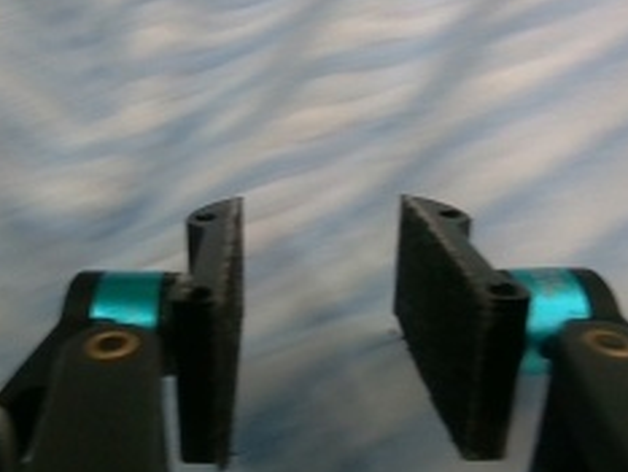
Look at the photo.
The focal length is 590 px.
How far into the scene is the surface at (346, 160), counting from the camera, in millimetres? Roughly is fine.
Approximately 147 millimetres.
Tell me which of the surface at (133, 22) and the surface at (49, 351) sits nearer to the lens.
Pretty sure it's the surface at (49, 351).
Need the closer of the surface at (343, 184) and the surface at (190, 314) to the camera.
The surface at (190, 314) is closer.
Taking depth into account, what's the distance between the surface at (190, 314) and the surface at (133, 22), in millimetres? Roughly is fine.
Roughly 140 millimetres in a straight line.
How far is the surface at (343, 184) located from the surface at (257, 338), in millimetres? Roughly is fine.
Around 43 millimetres, point to point.
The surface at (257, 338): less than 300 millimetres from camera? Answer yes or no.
Yes
